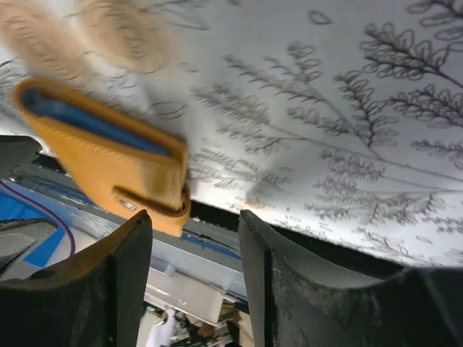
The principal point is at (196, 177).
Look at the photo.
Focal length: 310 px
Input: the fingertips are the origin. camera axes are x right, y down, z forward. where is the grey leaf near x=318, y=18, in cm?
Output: [2.4, -4.9, -9.0]
